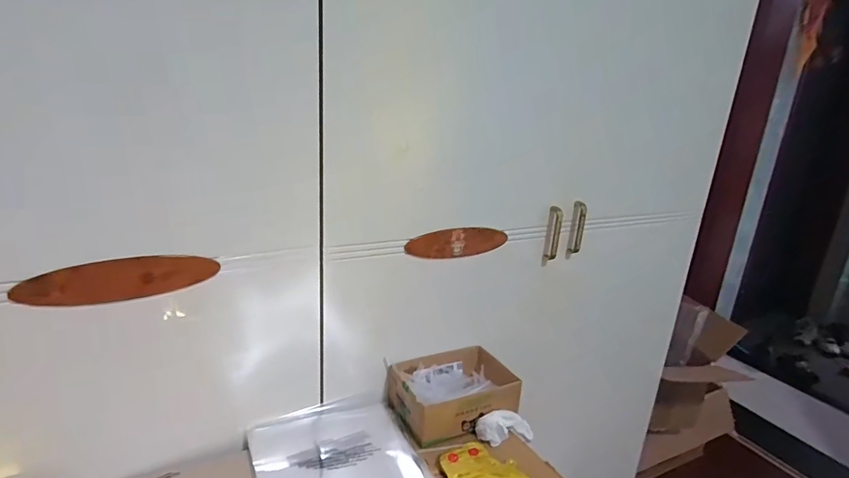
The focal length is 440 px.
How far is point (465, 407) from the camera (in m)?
0.697
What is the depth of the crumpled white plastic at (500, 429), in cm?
69.3
